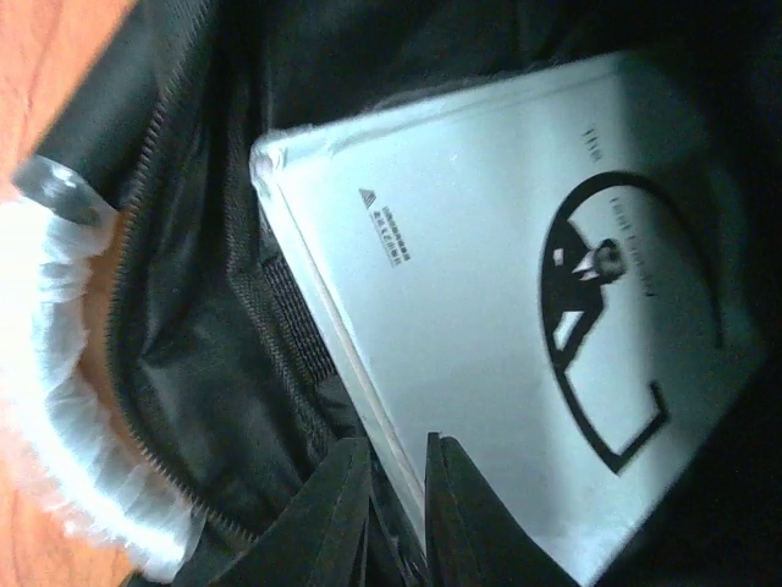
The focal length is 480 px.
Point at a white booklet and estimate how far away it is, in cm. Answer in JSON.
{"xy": [515, 251], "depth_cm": 14.6}
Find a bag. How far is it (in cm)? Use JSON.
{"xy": [237, 409], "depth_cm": 13.2}
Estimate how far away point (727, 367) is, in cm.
19.5
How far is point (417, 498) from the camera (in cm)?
12.2
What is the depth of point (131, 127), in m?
0.120
